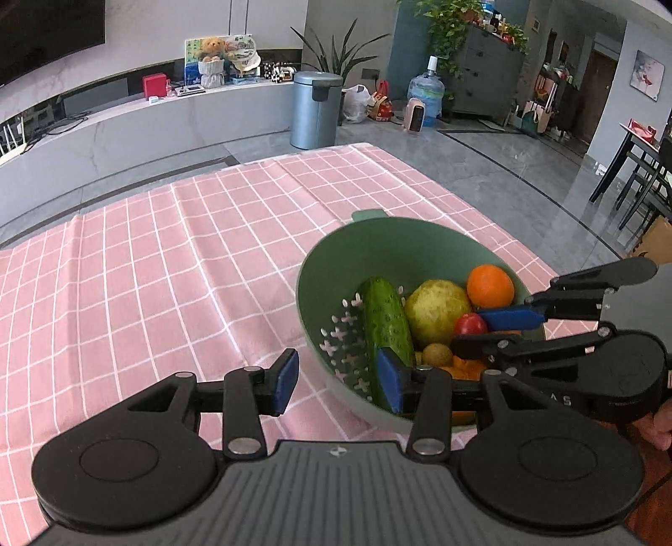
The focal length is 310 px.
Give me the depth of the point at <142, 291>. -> around 0.278 metres
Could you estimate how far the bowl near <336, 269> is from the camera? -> around 0.264 metres
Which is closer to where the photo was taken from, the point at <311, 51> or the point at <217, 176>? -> the point at <217, 176>
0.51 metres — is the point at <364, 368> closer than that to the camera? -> yes
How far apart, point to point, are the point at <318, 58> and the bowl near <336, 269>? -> around 1.840 metres
